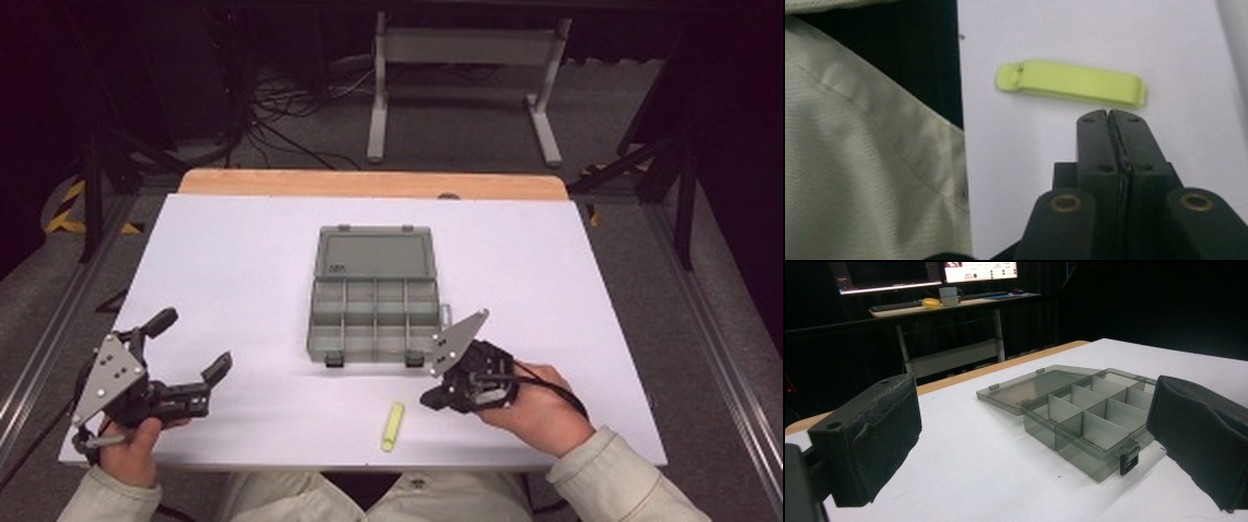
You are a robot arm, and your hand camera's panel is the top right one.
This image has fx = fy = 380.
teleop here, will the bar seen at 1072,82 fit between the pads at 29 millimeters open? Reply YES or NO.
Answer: YES.
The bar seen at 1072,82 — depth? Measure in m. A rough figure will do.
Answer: 0.17 meters.
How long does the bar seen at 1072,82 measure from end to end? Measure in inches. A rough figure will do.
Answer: 3 inches.
